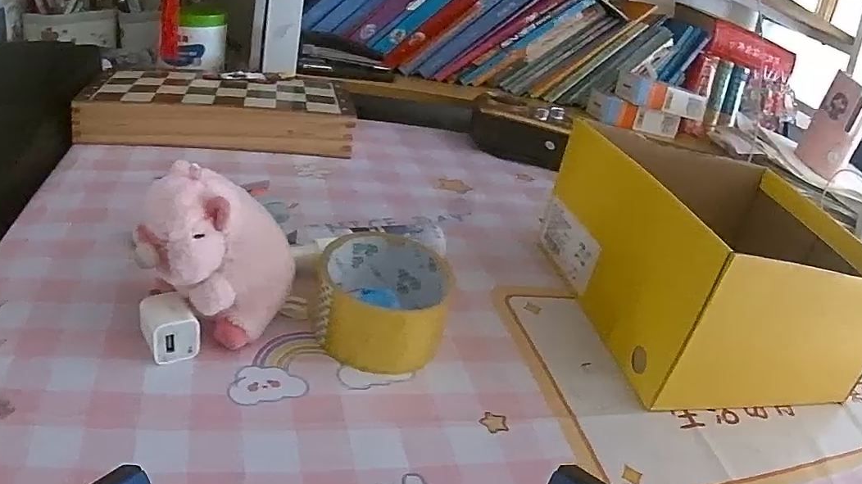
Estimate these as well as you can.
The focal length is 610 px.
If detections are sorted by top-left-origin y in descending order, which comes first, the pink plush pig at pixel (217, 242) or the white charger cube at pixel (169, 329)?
the white charger cube

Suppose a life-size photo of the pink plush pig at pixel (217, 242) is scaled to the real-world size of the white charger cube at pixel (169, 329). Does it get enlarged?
no

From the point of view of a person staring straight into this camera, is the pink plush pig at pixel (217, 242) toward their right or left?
right

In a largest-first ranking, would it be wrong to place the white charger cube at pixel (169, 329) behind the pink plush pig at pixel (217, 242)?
no

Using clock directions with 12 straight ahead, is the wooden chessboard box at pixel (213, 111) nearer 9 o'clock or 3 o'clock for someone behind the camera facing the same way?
9 o'clock

